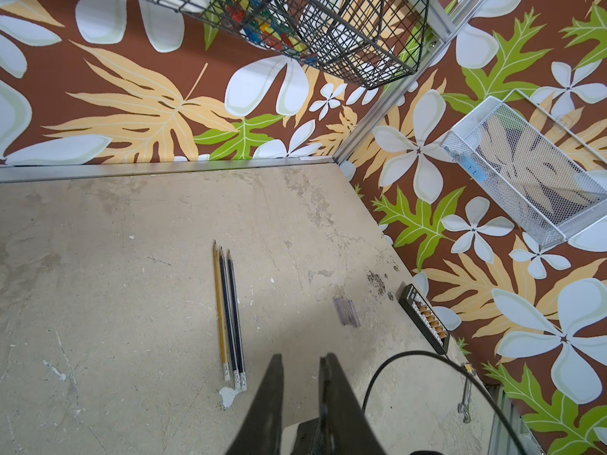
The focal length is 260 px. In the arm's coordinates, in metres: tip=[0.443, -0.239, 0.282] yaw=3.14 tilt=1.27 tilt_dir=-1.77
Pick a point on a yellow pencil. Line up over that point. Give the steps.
Yellow pencil: pixel (217, 264)
Going straight down, the gripper lands at: (162, 438)
Error right in the picture ≈ 0.010 m
Error up in the picture ≈ 0.196 m
Picture right, in the arm's axes = (cos(yaw), sin(yaw)) = (cos(3.14), sin(3.14)) = (-1.000, 0.002)
Picture up, in the arm's axes = (-sin(yaw), cos(yaw)) = (-0.002, -1.000)
Move = error right · picture right + error up · picture up = 0.010 · (-1.000, 0.002) + 0.196 · (-0.002, -1.000) = (-0.010, -0.196) m
Target = tip + move = (0.443, -0.239) + (-0.010, -0.196) = (0.433, -0.435) m
Distance to move = √((-0.010)² + (-0.196)²) = 0.196 m
Already lined up (within 0.02 m)? 0.196 ≥ 0.02, so no
